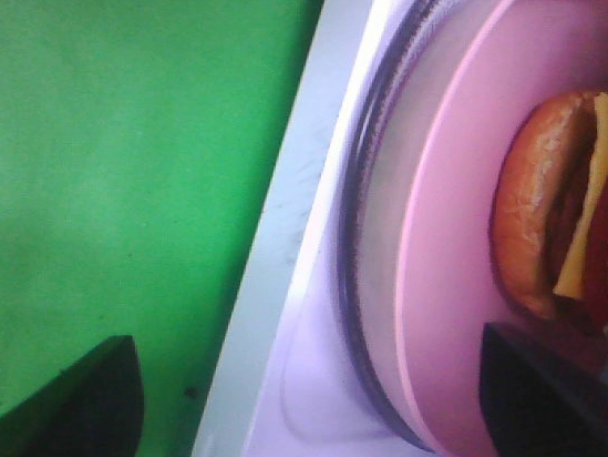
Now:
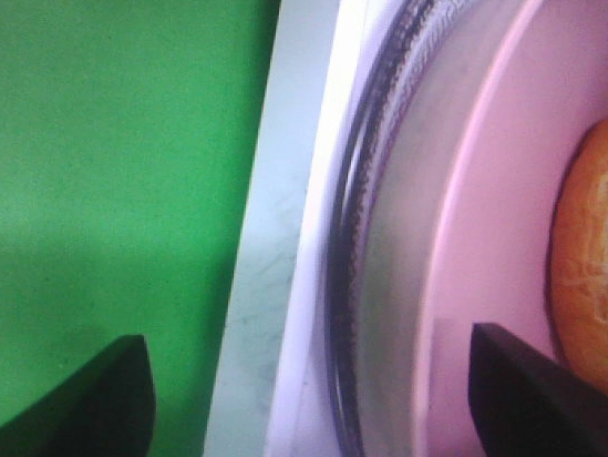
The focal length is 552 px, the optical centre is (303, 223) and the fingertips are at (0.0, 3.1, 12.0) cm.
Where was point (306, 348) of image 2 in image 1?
[327, 219]
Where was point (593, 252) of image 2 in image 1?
[526, 188]
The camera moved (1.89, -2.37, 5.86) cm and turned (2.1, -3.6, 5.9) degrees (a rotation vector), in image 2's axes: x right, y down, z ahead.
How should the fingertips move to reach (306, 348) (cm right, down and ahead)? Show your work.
Match in image 1: (327, 219)
Lens distortion: small
Without the rotation = (327, 219) rotated by (-2.1, 3.6, -5.9) degrees = (362, 235)
Parallax in y = 235 − 348 = -113 px
Pixels from centre = 235 − 223 = 12 px
Depth = (focal length × move down − pixels from centre × move ahead) ÷ parallax = (552 × (-2.37) − 12 × 5.86) ÷ (-113) = (-1308.24 − 70.32) ÷ (-113) = -1378.56 ÷ (-113) = 12.2 cm
Right of the camera = (x − centre x) × depth ÷ focal length = (306 − 303) × 12.2 ÷ 552 = 0.1 cm
Down from the camera = (y − centre y) × depth ÷ focal length = (348 − 223) × 12.2 ÷ 552 = 2.8 cm
From the fingertips = (right, down, depth) − fingertips = (0.1, 2.8, 12.2) − (0.0, 3.1, 12.0) = (0.1, -0.3, 0.2) cm
Would closing now pinch that exact spot? yes
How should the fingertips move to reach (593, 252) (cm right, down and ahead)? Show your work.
Match in image 1: (526, 188)
Lens distortion: small
Without the rotation = (526, 188) rotated by (-2.1, 3.6, -5.9) degrees = (563, 182)
Parallax in y = 182 − 252 = -70 px
Pixels from centre = 182 − 223 = -41 px
Depth = (focal length × move down − pixels from centre × move ahead) ÷ parallax = (552 × (-2.37) − (-41) × 5.86) ÷ (-70) = (-1308.24 − (-240.26)) ÷ (-70) = -1067.98 ÷ (-70) = 15.3 cm
Right of the camera = (x − centre x) × depth ÷ focal length = (593 − 303) × 15.3 ÷ 552 = 8.0 cm
Down from the camera = (y − centre y) × depth ÷ focal length = (252 − 223) × 15.3 ÷ 552 = 0.8 cm
From the fingertips = (right, down, depth) − fingertips = (8.0, 0.8, 15.3) − (0.0, 3.1, 12.0) = (8.0, -2.3, 3.3) cm
Would closing now pinch that exact spot? no
